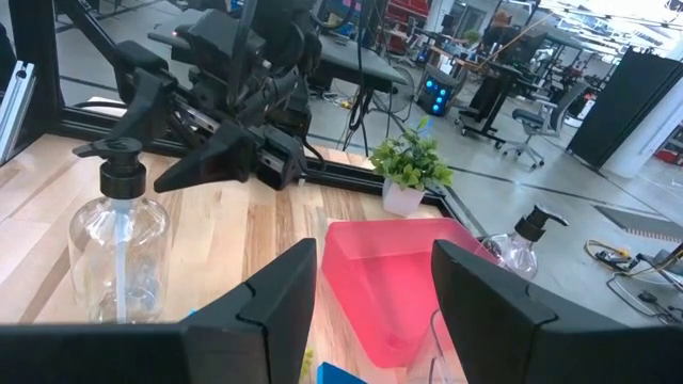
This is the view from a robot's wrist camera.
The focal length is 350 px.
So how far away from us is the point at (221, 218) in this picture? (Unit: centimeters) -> It's roughly 52.8 cm from the lens.
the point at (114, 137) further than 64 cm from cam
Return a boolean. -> false
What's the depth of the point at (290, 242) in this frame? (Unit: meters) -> It's 0.530 m away.
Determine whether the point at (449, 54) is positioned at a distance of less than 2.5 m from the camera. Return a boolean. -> false
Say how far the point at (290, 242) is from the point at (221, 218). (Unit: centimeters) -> Roughly 11.2 cm.
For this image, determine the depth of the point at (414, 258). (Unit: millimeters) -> I'd estimate 592 mm.
